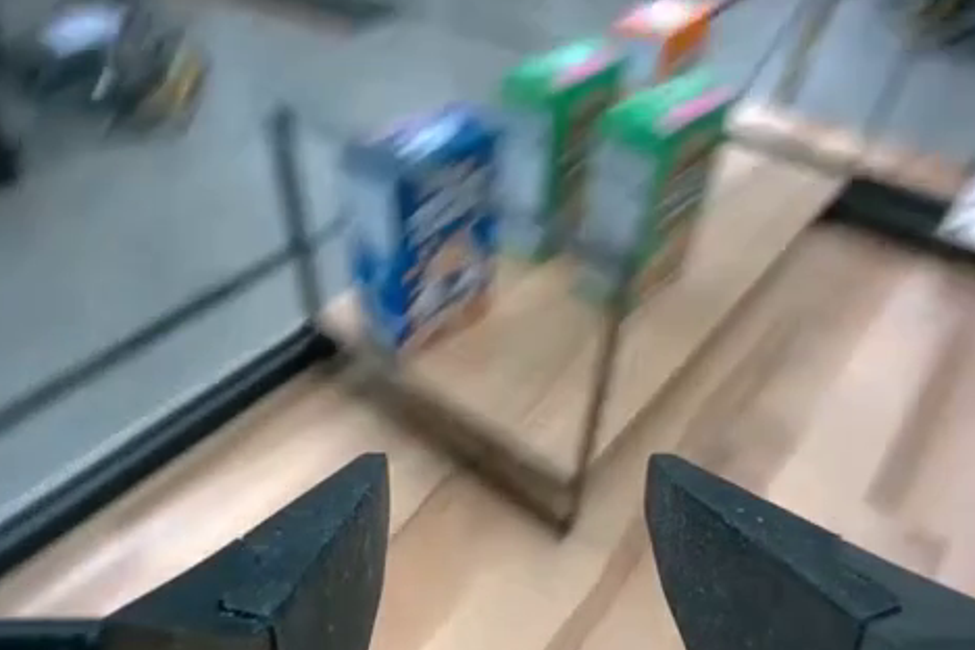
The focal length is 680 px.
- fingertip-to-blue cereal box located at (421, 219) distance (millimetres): 245
